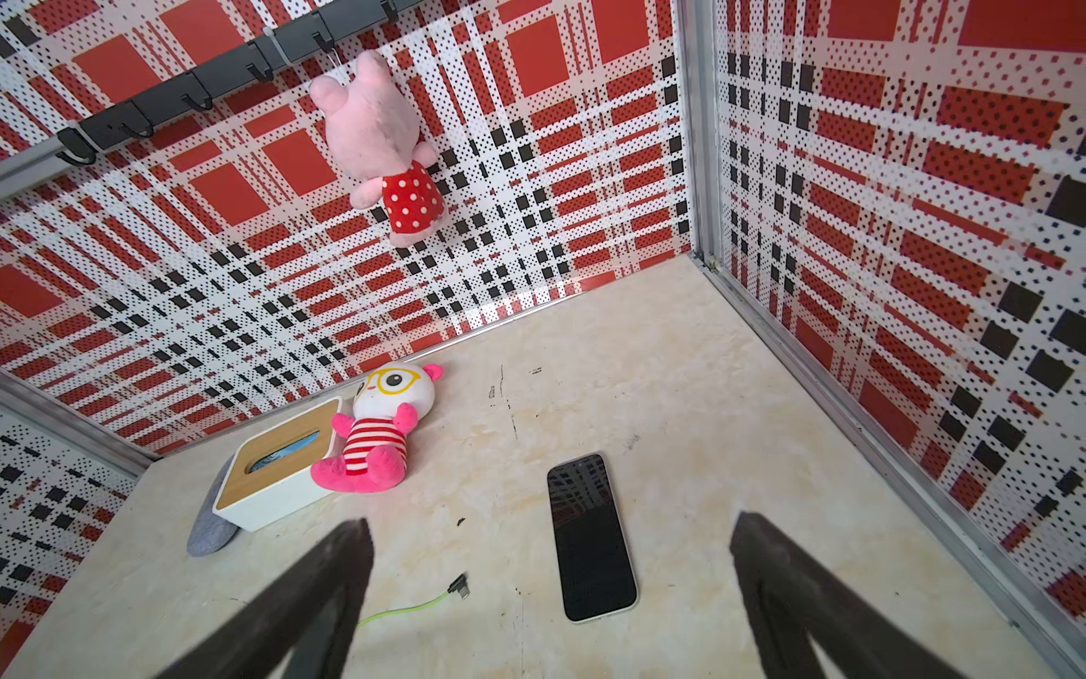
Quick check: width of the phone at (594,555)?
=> Approx. 2.7 inches.
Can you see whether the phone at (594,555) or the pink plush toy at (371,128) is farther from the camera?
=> The pink plush toy.
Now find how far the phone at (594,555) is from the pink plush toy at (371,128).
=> Approx. 19.7 inches.
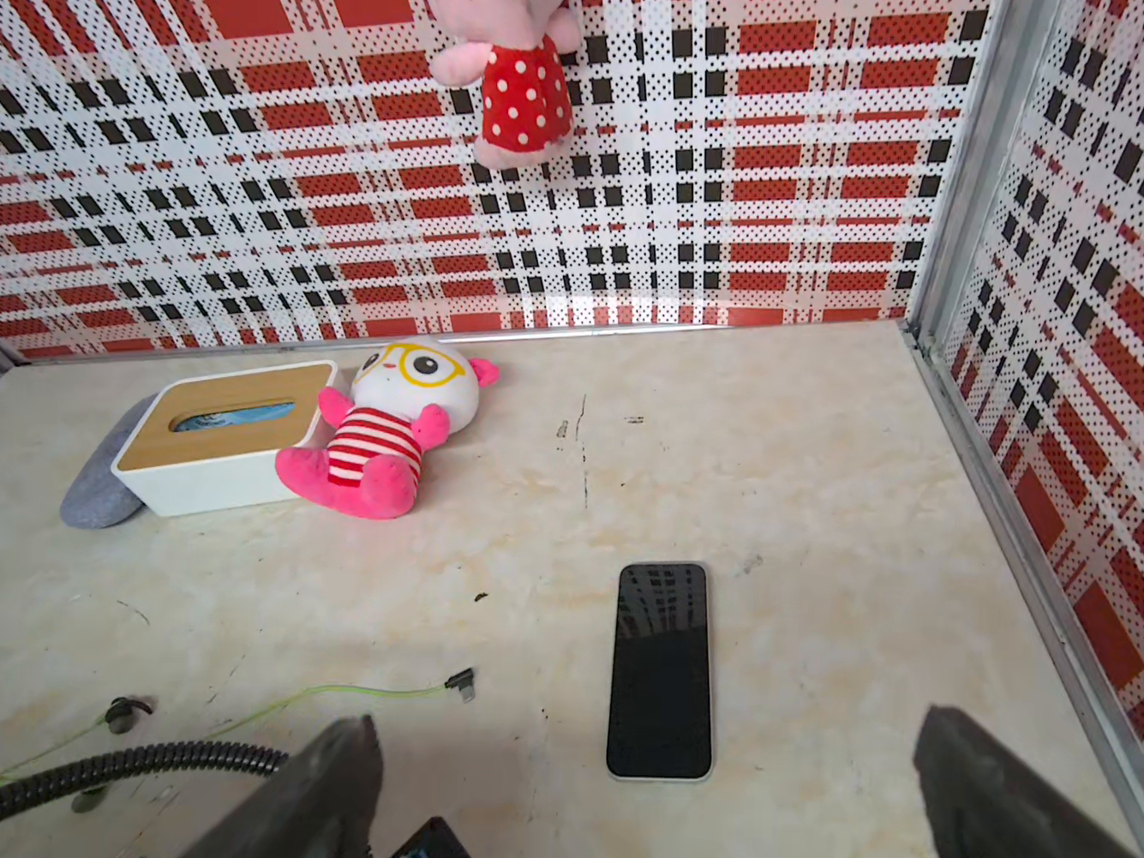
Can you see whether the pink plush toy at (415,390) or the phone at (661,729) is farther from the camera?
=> The pink plush toy.
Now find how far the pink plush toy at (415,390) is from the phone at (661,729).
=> Approx. 13.7 inches.
